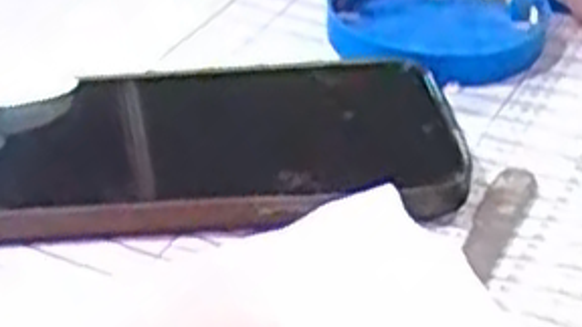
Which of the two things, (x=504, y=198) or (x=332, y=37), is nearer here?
(x=504, y=198)

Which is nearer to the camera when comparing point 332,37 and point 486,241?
point 486,241

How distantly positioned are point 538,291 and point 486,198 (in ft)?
0.157

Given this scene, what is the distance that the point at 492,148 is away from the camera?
1.316 ft

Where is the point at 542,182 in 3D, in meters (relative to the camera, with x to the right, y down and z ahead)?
(0.077, 0.006, 0.386)

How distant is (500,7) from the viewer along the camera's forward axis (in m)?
0.469

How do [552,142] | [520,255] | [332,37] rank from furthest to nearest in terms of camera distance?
[332,37] → [552,142] → [520,255]

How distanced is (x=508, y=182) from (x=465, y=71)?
0.219 feet

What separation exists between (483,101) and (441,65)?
20mm

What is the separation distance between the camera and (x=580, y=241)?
35.7cm

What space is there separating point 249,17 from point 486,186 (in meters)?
0.137

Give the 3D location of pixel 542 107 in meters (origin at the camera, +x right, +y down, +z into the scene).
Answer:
(0.085, -0.019, 0.427)

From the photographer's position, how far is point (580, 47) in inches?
18.10

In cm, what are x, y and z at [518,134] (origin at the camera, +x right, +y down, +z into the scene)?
(7.4, -1.0, 41.1)

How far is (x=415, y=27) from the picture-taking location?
47.2 cm

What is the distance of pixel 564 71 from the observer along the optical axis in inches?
17.60

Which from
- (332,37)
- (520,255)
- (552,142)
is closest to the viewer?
(520,255)

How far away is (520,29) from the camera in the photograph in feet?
1.547

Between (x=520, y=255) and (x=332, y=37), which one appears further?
(x=332, y=37)

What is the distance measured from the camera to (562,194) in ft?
1.254

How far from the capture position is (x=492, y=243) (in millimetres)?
351

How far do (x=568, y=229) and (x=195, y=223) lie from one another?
0.108 meters

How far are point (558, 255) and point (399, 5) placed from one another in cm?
16.1
